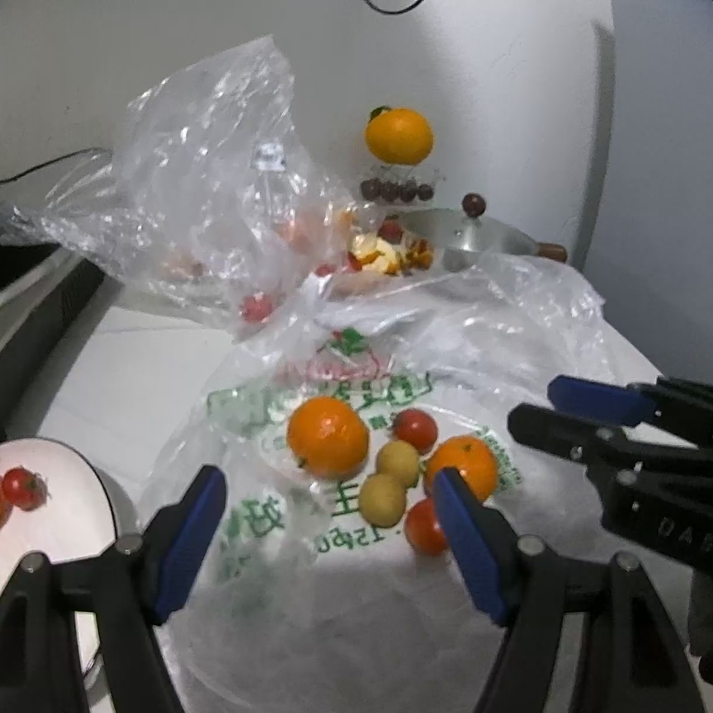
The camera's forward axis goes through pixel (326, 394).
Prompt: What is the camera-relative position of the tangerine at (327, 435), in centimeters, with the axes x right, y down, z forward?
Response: (0.0, 2.7, 17.8)

